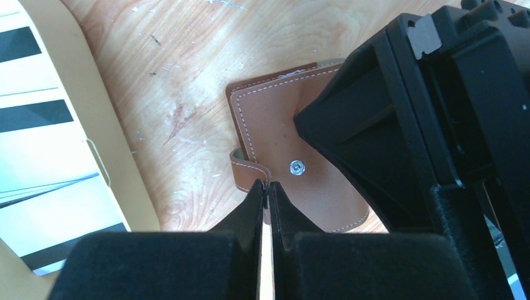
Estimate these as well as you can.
Measure how far the brown leather card holder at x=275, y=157 is from the gripper's fingertips. Answer in m. Round it. Reply in plain English. -> My estimate: 0.02 metres.
